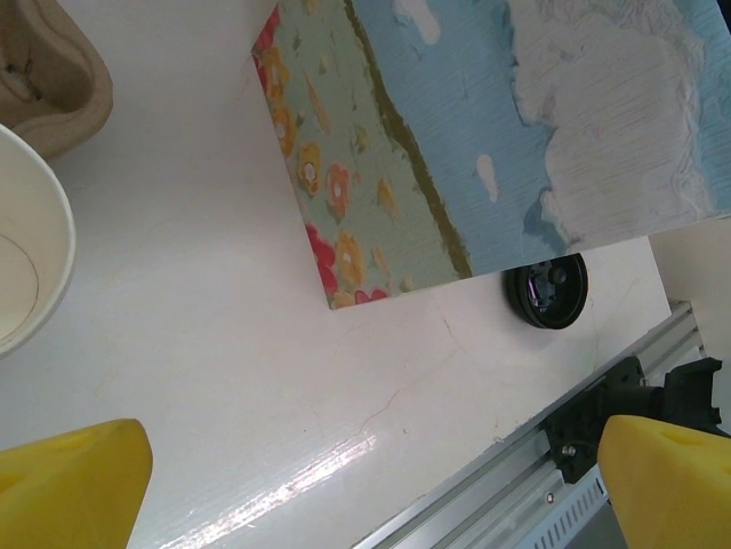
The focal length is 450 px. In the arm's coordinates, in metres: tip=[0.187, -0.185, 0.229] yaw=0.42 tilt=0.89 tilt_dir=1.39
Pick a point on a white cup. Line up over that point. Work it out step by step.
White cup: at (37, 220)
Spot straight below the gripper: (169, 408)
Gap right in the picture ≈ -0.073 m
Gap up in the picture ≈ 0.077 m
Picture right, in the arm's axes = (cos(yaw), sin(yaw)) = (cos(0.42), sin(0.42)) = (0.913, 0.408)
Picture up, in the arm's axes = (-sin(yaw), cos(yaw)) = (-0.408, 0.913)
Move = gap right × picture right + gap up × picture up = -0.073 × (0.913, 0.408) + 0.077 × (-0.408, 0.913) = (-0.098, 0.041) m
Target = tip + move = (0.187, -0.185) + (-0.098, 0.041) = (0.089, -0.144) m
Distance to move = √((-0.098)² + 0.041²) = 0.106 m
Lined up to begin with (within 0.02 m)? 0.106 ≥ 0.02, so no
